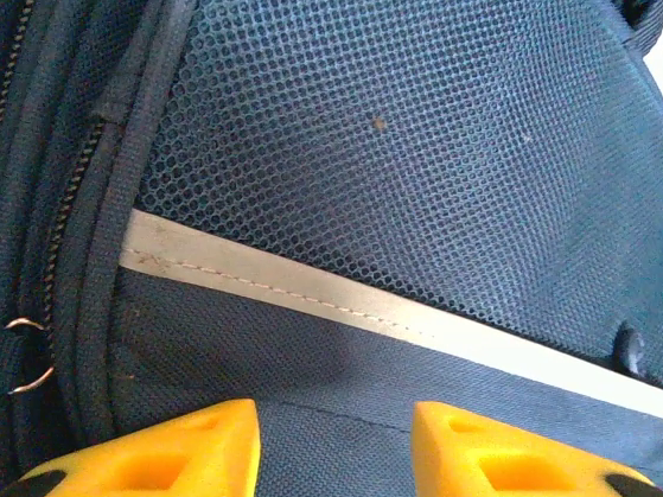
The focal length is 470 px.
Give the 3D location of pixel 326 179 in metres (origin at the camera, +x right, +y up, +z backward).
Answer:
(-0.001, 0.013, -0.086)

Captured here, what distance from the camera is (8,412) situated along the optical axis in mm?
78

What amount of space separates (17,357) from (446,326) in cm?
8.2

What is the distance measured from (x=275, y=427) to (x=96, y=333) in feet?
0.12

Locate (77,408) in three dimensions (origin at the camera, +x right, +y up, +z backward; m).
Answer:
(-0.043, -0.027, -0.078)

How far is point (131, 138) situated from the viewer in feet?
0.24

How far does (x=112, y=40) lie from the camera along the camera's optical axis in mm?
77

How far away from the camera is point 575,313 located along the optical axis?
0.13 meters

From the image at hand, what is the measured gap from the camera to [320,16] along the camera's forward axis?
0.276 ft

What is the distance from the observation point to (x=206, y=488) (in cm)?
6.4

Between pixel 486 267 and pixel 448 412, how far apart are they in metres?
0.04

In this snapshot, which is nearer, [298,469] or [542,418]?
[298,469]

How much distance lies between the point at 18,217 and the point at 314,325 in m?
0.05

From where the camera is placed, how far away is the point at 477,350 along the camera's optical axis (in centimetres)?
10.8

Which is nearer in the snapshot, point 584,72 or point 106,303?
point 106,303

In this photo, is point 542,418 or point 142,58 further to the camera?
point 542,418

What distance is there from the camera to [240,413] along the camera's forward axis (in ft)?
0.28

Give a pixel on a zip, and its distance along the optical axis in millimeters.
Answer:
(61, 225), 75 millimeters
